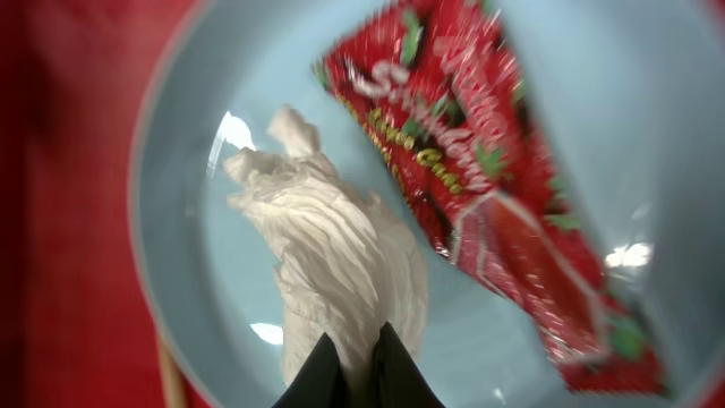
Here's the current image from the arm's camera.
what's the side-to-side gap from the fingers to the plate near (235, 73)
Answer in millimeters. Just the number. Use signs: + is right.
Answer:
-42
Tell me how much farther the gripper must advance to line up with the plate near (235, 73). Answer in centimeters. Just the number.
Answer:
5.8
